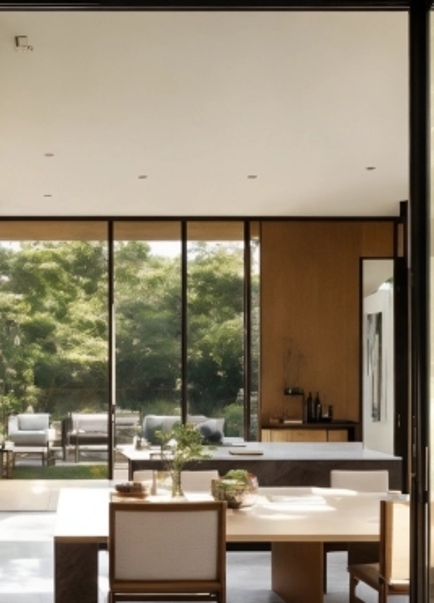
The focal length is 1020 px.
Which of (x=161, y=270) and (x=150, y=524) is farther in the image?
(x=161, y=270)

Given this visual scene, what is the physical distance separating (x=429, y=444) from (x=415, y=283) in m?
0.72

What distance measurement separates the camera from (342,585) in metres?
7.08

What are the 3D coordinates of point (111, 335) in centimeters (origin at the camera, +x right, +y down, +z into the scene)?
(-120, 39, 1161)

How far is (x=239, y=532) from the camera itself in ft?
17.6

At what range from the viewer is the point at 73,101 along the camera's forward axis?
6835 mm

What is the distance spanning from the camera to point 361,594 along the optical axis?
6.86 m

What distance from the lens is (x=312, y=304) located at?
11.9 metres

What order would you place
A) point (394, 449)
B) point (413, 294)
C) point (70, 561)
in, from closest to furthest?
point (413, 294) → point (70, 561) → point (394, 449)

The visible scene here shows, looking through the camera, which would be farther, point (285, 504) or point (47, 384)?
point (47, 384)

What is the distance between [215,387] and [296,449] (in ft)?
8.01

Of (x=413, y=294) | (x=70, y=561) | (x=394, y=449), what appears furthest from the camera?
(x=394, y=449)

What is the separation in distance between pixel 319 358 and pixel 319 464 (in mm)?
3394

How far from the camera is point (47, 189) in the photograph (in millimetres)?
10098

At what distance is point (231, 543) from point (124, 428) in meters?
6.15

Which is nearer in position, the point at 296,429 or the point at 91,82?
the point at 91,82

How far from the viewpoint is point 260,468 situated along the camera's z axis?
8.51 m

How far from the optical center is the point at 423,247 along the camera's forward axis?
4509 millimetres

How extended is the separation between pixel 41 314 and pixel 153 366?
4.61 ft

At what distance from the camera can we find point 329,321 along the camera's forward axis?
11.9 m

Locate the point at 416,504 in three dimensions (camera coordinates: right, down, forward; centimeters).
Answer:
(85, 87, 438)

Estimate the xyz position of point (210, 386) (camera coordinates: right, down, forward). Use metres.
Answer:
(-0.08, 0.97, 11.67)

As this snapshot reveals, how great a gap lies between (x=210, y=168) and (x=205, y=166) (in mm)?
92
